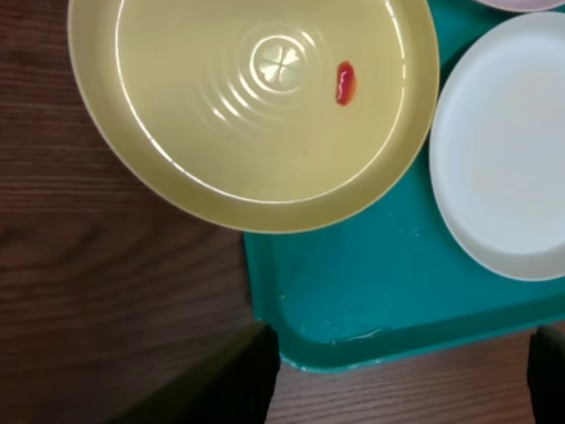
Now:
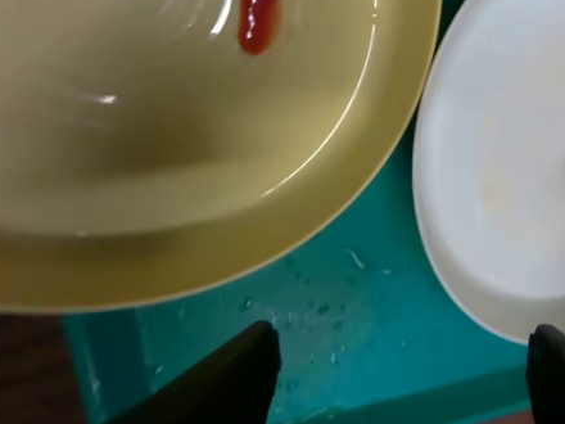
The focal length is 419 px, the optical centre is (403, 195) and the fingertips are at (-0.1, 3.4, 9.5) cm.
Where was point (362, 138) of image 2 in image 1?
[400, 149]
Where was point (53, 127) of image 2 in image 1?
[254, 151]
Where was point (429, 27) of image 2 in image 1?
[433, 87]
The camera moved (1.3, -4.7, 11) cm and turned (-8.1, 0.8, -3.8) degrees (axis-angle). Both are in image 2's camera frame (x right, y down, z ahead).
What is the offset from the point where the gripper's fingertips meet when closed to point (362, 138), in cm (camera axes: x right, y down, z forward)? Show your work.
In image 1: (400, 149)
Lens distortion: small
Corrected for the turn = (400, 149) rotated by (8.1, -0.8, 3.8) degrees = (399, 87)
Disparity in y = 87 - 138 = -51 px
Pixels from centre = 87 - 195 = -108 px
Depth = (focal length * move down - pixels from centre * move ahead) / disparity = (419 * (-4.7) - (-108) * 11) / (-51) = (-1969.3 - (-1188)) / (-51) = -781.3 / (-51) = 15.3 cm
Right of the camera = (x - centre x) * depth / focal length = (362 - 403) * 15.3 / 419 = -1.5 cm
Down from the camera = (y - centre y) * depth / focal length = (138 - 195) * 15.3 / 419 = -2.1 cm
Offset = (right, down, depth) - fingertips = (-1.5, -2.1, 15.3) - (-0.1, 3.4, 9.5) = (-1.4, -5.5, 5.8) cm
Would the fingertips close on that exact spot? no
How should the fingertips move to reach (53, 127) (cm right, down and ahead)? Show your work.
In image 1: (254, 151)
Lens distortion: small
Corrected for the turn = (254, 151) rotated by (8.1, -0.8, 3.8) degrees = (249, 79)
Disparity in x = 249 - 53 = 196 px
Pixels from centre = 249 - 403 = -154 px
Depth = (focal length * move right - pixels from centre * move ahead) / disparity = (419 * 1.3 - (-154) * 11) / 196 = (544.7 - (-1694)) / 196 = 2238.7 / 196 = 11.4 cm
Right of the camera ≈ -9.7 cm
Down from the camera ≈ -1.9 cm
Offset = (right, down, depth) - fingertips = (-9.7, -1.9, 11.4) - (-0.1, 3.4, 9.5) = (-9.6, -5.3, 1.9) cm
Would the fingertips close on that exact spot? no
